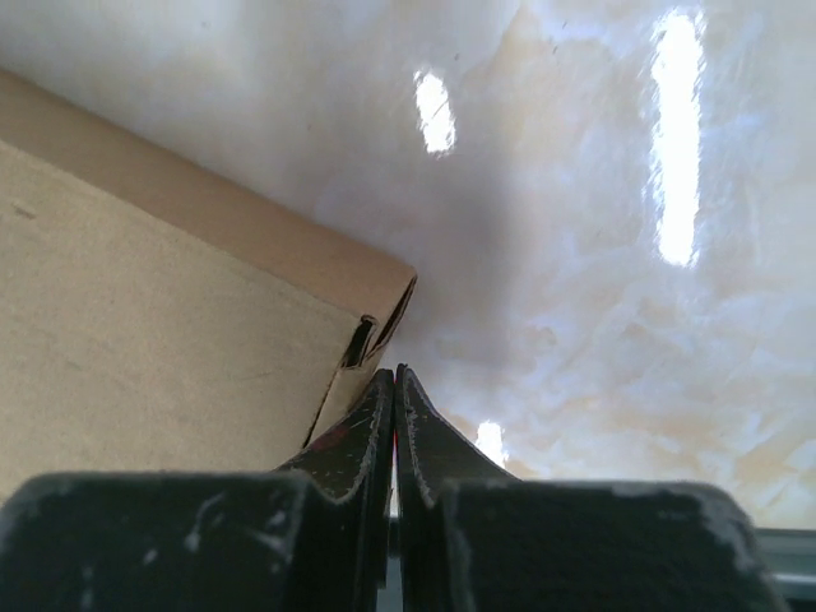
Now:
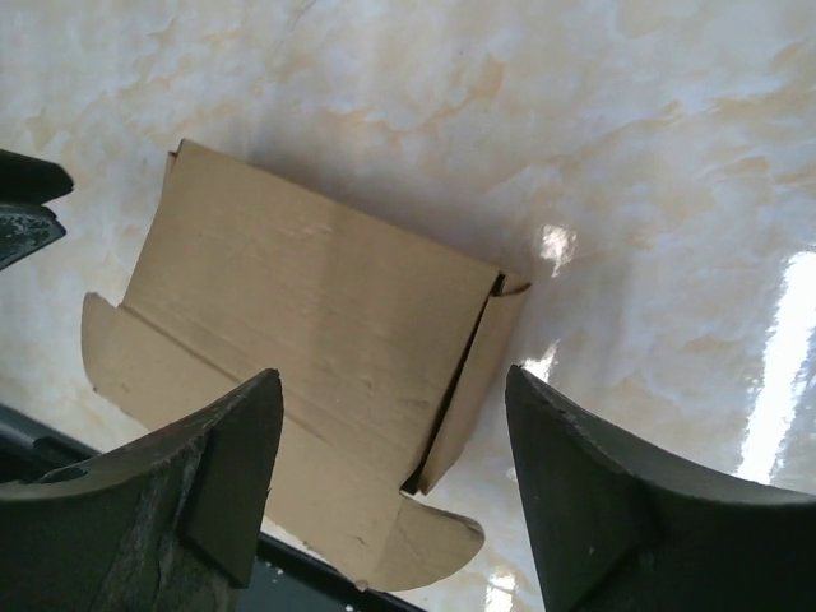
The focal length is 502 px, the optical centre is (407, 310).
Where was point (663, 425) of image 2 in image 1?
[590, 90]
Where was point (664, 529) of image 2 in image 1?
on the gripper
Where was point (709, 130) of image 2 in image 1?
out of view
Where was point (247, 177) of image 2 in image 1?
out of view
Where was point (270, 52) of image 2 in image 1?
out of view
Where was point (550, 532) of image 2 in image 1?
on the gripper
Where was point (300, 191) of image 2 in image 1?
out of view
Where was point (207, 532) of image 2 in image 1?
on the gripper
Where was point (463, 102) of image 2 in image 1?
out of view
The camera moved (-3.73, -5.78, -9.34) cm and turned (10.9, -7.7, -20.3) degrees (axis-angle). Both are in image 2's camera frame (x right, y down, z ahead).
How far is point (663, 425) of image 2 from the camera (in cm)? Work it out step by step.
In image 1: (590, 90)
Lens distortion: small
Corrected for the turn = (590, 90) rotated by (-10.9, 7.7, 20.3) degrees = (709, 272)
Parallax in y = 272 − 425 = -153 px
Pixels from centre = 272 − 310 = -38 px
Depth = (focal length × move down − pixels from centre × move ahead) / parallax = (502 × (-5.78) − (-38) × (-9.34)) / (-153) = (-2901.56 − 354.92) / (-153) = -3256.48 / (-153) = 21.3 cm
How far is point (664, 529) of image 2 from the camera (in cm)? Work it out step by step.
In image 1: it moves with the camera, so can't triangulate
Estimated depth ≈ 6.1 cm
